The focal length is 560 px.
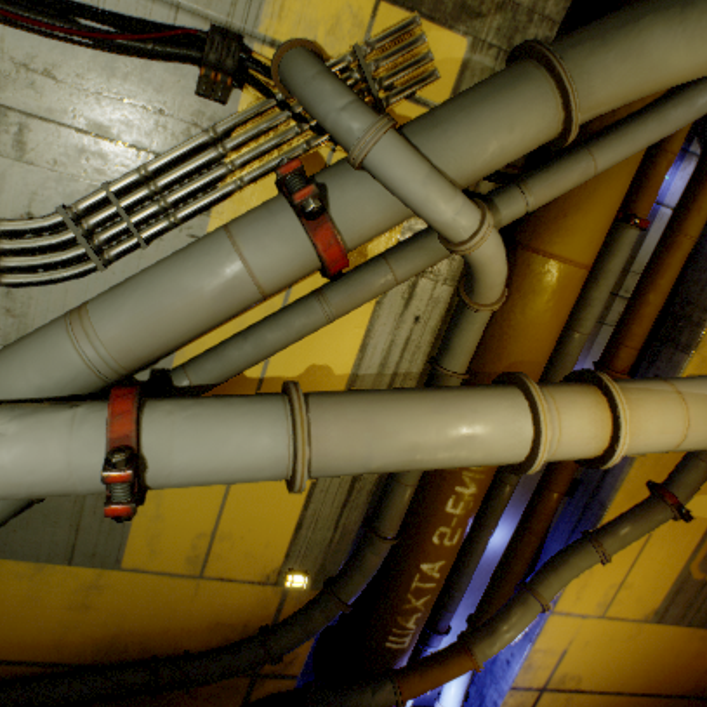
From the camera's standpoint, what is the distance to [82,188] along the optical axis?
3.32 meters

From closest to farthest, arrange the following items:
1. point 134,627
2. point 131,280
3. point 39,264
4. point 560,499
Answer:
point 131,280 → point 39,264 → point 134,627 → point 560,499

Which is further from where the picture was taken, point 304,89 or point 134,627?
point 134,627

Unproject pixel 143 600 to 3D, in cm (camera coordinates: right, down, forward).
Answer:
(-177, 206, 458)

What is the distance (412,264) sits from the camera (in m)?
3.66

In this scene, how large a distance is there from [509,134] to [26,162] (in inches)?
112

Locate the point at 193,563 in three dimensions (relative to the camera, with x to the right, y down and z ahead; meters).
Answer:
(-1.34, 1.74, 4.57)

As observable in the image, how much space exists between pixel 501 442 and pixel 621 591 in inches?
153

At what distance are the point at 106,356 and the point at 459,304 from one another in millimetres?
2354

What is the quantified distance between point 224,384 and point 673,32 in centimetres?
339

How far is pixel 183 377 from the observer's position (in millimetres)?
3561

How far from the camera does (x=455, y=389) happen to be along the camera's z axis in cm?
342

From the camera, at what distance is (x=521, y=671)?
6180 millimetres

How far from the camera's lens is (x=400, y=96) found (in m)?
3.55

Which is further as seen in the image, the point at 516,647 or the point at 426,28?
the point at 516,647

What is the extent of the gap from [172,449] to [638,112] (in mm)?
3635

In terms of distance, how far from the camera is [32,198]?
10.7 ft

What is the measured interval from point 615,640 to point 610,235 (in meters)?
4.54

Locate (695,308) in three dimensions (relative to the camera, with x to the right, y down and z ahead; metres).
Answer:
(3.01, -0.41, 5.16)

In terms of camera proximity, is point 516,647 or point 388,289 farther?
point 516,647

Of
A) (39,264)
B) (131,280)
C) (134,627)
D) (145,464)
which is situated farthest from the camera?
(134,627)

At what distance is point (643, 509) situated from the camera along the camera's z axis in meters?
5.24

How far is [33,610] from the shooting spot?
4338mm
